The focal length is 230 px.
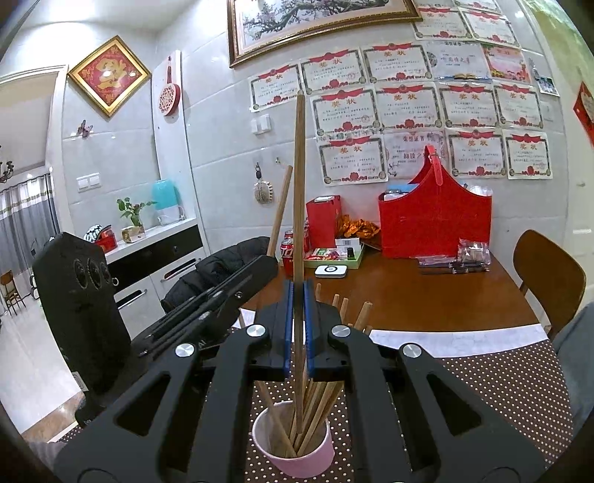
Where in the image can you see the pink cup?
(298, 462)

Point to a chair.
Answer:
(550, 275)

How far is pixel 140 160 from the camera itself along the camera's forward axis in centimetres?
124.5

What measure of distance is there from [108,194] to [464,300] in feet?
5.66

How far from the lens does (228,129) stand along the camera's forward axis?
3.595ft

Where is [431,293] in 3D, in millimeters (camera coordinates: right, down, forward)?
(345, 165, 503)

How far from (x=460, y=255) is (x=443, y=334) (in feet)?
1.18

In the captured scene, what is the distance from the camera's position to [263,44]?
0.85 metres

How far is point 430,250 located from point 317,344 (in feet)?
2.44

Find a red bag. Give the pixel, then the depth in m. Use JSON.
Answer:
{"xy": [434, 223], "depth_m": 0.645}

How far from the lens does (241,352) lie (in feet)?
0.22

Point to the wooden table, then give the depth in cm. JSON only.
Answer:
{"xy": [427, 297], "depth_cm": 49.1}

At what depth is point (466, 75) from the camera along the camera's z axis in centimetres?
56.7

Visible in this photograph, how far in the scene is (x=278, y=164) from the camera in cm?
104.2

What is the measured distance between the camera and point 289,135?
977 mm

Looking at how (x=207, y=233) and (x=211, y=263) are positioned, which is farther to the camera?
(x=207, y=233)

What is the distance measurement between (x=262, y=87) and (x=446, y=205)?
944 mm

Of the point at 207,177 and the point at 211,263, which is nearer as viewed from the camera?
the point at 211,263

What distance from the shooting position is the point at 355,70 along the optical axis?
76.1 cm

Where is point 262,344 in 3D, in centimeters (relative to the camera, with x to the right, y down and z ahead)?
(-1.3, 4.2, 7.4)

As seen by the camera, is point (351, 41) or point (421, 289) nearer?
point (421, 289)

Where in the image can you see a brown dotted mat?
[501,379]
